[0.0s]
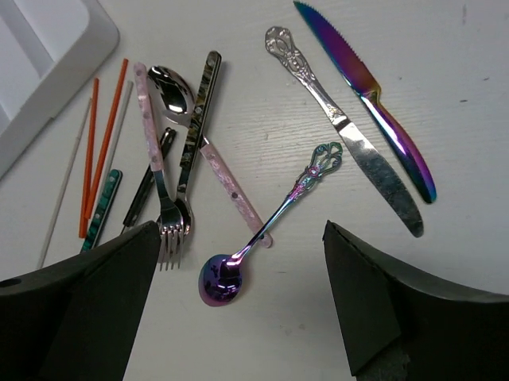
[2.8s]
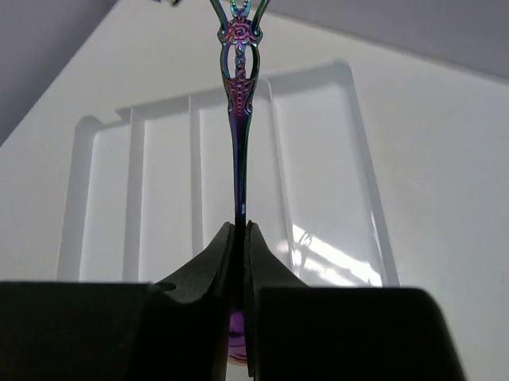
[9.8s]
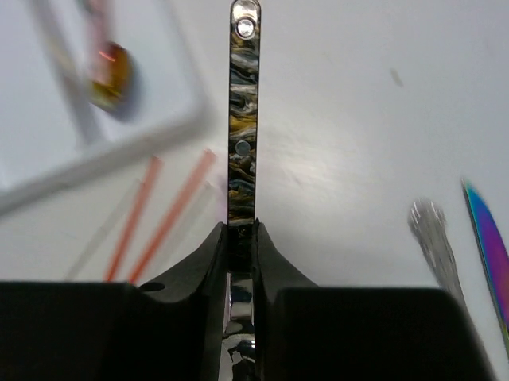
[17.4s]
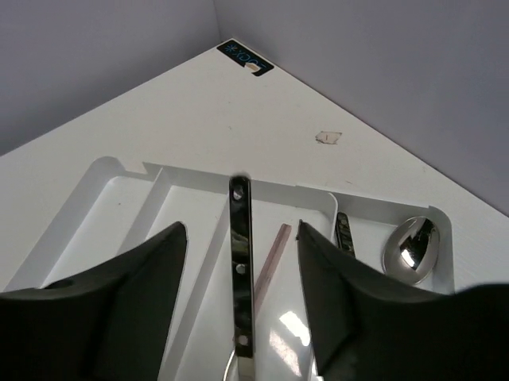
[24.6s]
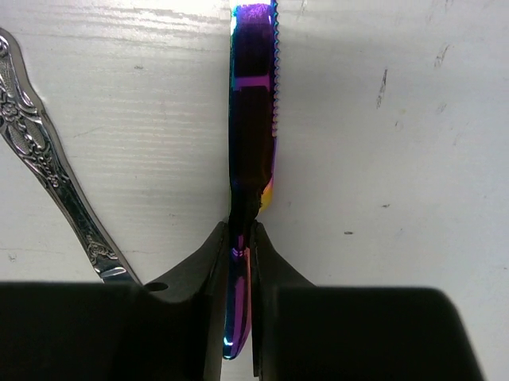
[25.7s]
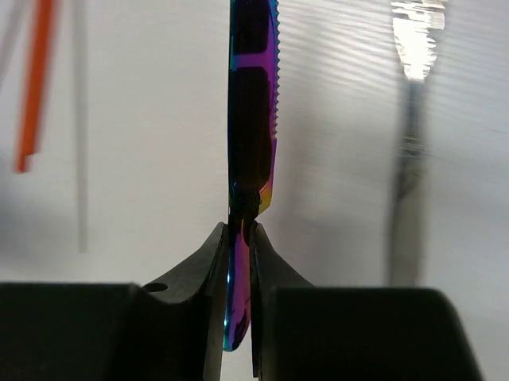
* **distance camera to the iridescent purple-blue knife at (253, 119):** 5 in
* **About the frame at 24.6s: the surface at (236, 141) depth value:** 5 in
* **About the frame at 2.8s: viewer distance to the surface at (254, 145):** 15 in
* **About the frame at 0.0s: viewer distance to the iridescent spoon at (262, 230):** 11 in
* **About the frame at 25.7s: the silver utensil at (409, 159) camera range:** 7 in
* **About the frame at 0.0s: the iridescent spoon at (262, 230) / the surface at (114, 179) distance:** 7 in
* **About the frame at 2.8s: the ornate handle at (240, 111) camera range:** 5 in
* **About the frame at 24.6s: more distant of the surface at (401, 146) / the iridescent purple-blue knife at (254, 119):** the surface at (401, 146)
